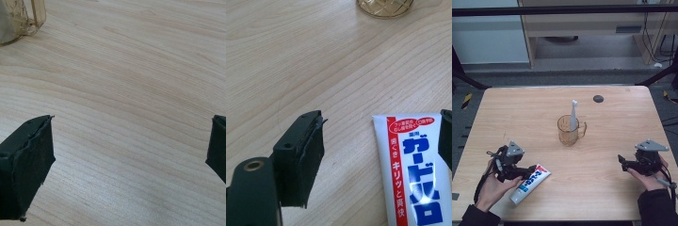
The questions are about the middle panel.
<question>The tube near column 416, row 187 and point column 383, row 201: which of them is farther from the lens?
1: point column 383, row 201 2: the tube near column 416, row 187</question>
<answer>1</answer>
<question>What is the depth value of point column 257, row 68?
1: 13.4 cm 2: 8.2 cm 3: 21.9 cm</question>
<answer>3</answer>
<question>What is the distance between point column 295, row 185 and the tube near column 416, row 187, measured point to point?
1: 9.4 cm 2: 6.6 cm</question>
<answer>1</answer>
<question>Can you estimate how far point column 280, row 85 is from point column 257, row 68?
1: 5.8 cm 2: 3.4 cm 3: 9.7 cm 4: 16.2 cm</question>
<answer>2</answer>
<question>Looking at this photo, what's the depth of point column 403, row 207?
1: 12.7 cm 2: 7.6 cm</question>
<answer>1</answer>
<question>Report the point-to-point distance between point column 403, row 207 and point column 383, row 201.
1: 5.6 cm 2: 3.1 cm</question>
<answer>2</answer>
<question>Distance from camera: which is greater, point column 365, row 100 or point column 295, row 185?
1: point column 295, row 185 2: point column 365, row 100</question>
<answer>2</answer>
